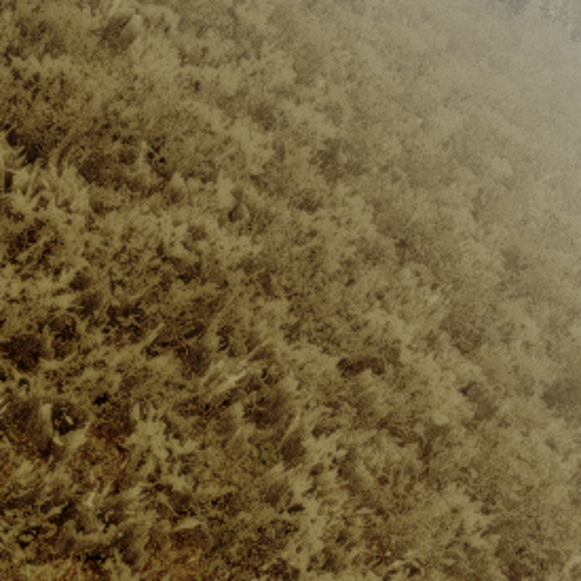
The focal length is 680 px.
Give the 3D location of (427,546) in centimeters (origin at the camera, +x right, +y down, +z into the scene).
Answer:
(89, 164, 418)

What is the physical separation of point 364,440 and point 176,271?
1785mm

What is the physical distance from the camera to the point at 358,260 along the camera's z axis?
20.4 ft

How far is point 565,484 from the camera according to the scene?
5.61 metres

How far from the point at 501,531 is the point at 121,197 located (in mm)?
3876

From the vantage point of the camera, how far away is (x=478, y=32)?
50.0ft

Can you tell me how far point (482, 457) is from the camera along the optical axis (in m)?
5.33

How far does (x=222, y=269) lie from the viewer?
4751mm

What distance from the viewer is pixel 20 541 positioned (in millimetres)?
3368

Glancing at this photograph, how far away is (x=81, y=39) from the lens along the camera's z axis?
5581mm

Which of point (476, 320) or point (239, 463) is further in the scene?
point (476, 320)

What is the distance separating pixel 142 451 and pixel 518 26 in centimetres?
1861

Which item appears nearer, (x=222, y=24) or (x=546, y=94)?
(x=222, y=24)

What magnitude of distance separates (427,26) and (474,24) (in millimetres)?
2935

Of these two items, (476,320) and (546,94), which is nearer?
(476,320)

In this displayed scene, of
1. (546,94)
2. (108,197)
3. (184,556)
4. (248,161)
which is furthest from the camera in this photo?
(546,94)

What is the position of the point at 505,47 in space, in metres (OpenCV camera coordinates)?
(5.58, -6.20, 17.08)

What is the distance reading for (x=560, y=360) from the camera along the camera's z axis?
704 centimetres

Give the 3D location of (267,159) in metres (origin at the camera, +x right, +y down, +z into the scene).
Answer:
(-0.17, -1.15, 6.08)

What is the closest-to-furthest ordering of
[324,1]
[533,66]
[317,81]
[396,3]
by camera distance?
[317,81], [324,1], [396,3], [533,66]

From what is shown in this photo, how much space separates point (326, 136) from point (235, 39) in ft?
6.90

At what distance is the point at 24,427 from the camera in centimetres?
383

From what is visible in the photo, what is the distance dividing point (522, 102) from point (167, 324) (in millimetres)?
11719
